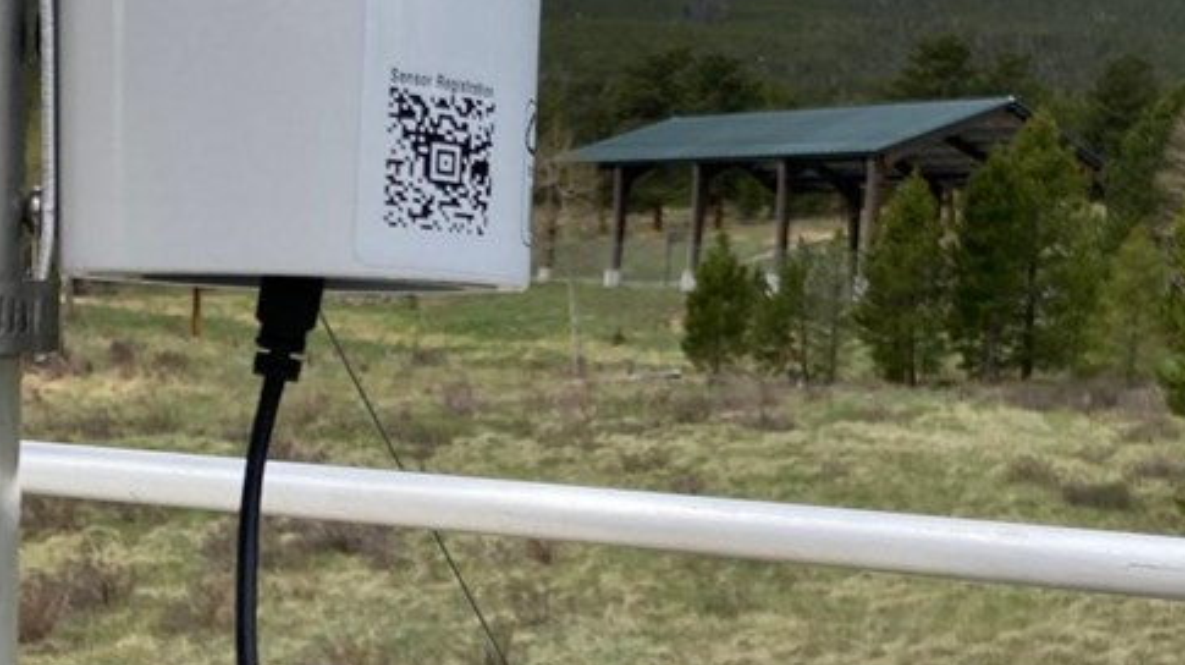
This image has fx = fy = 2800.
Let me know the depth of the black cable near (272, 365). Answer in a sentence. Along the camera's viewing axis, the black cable near (272, 365) is 63.5 cm out.
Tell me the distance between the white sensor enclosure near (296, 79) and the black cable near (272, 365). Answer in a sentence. The estimated distance from the black cable near (272, 365) to the white sensor enclosure near (296, 79) is 9.0 cm.
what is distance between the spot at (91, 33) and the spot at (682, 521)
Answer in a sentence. Measured point to point, the spot at (91, 33) and the spot at (682, 521) are 34.8 cm apart.
